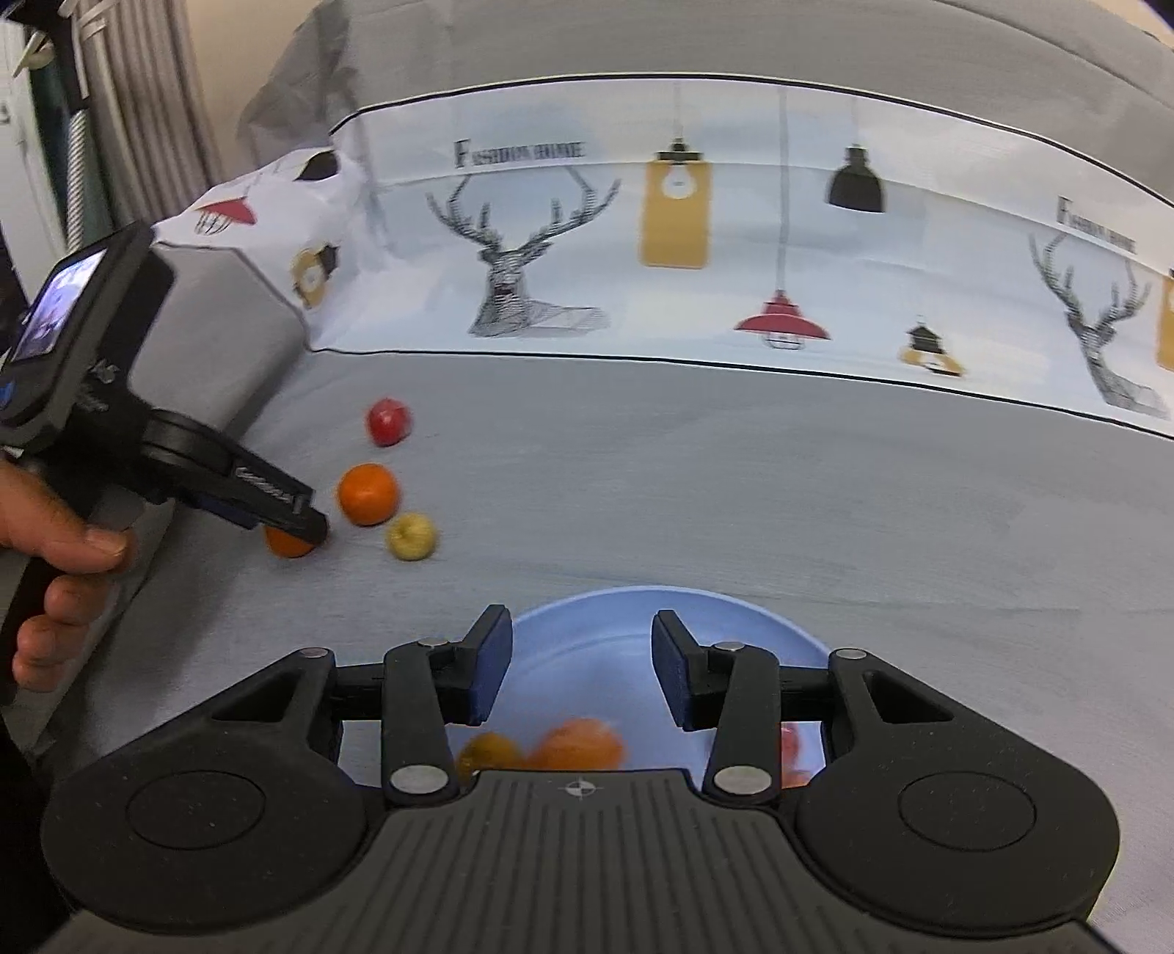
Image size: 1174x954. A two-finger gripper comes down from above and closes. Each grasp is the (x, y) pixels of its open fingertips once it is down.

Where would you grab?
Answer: [[360, 445], [425, 418]]

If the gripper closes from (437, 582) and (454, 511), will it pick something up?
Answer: No

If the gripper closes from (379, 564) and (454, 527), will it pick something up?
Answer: Yes

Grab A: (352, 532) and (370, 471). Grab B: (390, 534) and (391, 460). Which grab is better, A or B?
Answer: A

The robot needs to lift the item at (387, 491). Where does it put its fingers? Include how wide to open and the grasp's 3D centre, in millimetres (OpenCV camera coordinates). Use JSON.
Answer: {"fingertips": [[329, 522], [412, 478]], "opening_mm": 60, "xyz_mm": [-130, 5, 323]}

